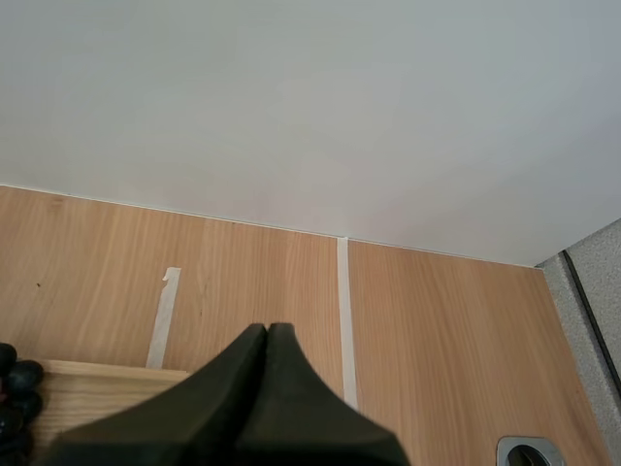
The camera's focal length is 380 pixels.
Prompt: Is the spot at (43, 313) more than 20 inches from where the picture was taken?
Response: No

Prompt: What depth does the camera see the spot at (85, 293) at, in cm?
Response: 31.1 centimetres

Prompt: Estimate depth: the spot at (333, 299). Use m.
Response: 0.373 metres

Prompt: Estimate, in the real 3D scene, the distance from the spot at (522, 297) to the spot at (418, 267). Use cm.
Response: 13.7 centimetres

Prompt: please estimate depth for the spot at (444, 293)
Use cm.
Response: 41.5 centimetres

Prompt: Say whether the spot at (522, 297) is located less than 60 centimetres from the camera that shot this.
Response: Yes

